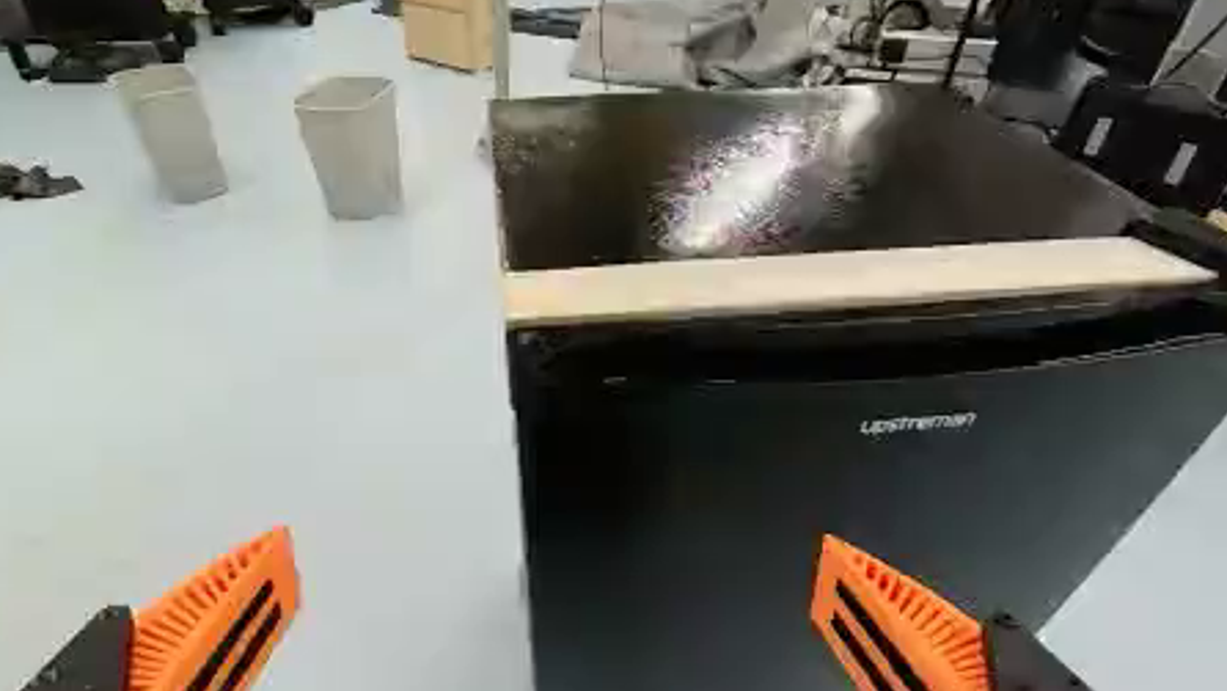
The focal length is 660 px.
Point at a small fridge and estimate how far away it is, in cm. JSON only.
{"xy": [972, 419], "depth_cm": 39.6}
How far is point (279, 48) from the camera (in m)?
4.088
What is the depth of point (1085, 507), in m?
0.479
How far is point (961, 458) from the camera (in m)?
0.420
